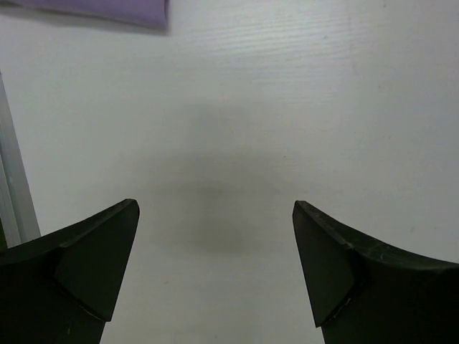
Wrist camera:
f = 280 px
What's the along-axis gap between the gripper tips and the metal rail seen at (x=14, y=186)? Use centimeters. Use a full sentence.
The along-axis distance from the fingertips to the metal rail seen at (x=14, y=186) works out to 12.2 cm.
Camera view: the metal rail seen at (x=14, y=186) left or right of the gripper? Use a full sentence.
Horizontally, the metal rail seen at (x=14, y=186) is offset from the gripper to the left.
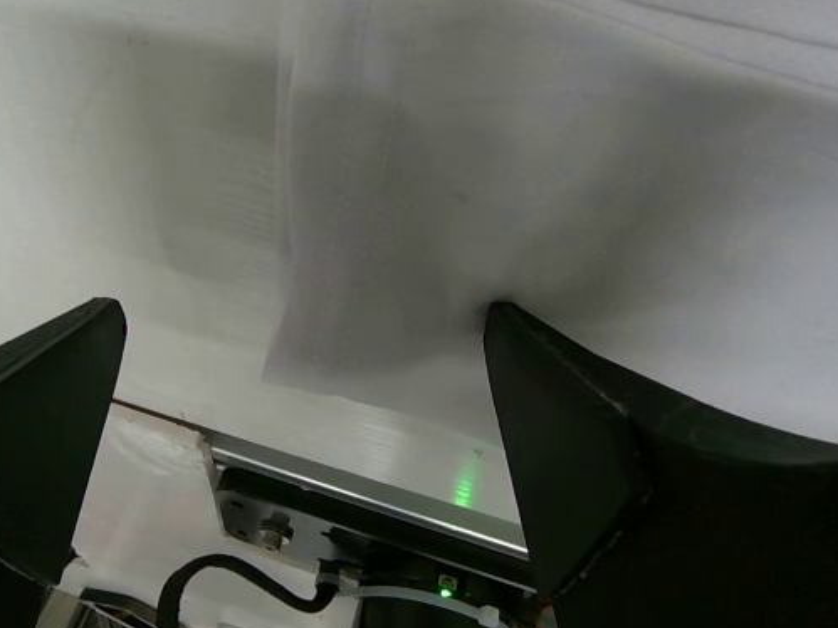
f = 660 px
What's the along-axis gap between the gripper tips and the shirt seen at (x=371, y=235)? Use centimeters. Use a full sentence.
The along-axis distance from the fingertips to the shirt seen at (x=371, y=235) works out to 0.9 cm.
Camera view: the aluminium rail seen at (x=373, y=492) left or right of the gripper? Use a full sentence.
Horizontally, the aluminium rail seen at (x=373, y=492) is offset from the gripper to the right.
